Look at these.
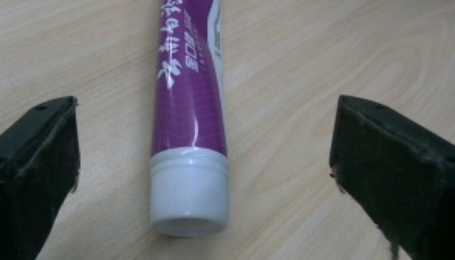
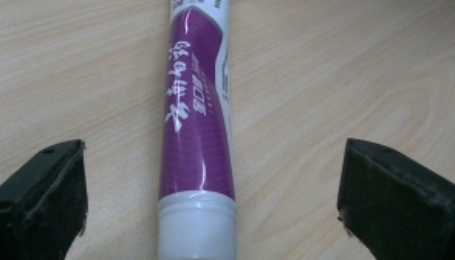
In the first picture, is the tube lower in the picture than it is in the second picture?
no
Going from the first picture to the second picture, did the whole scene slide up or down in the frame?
down
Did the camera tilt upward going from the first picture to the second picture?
yes
